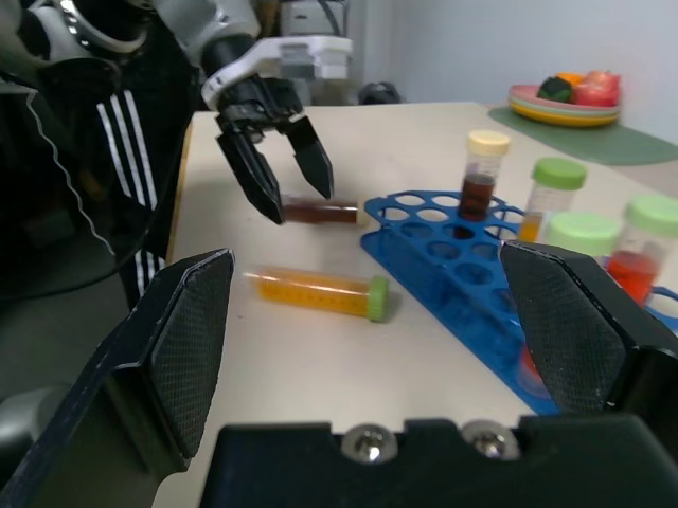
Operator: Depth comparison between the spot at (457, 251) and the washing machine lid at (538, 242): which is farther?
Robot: I can't tell, because I don't see any washing machine lid.
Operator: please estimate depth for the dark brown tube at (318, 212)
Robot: It's about 17.1 inches away.
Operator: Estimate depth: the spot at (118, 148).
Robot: About 33.3 inches.
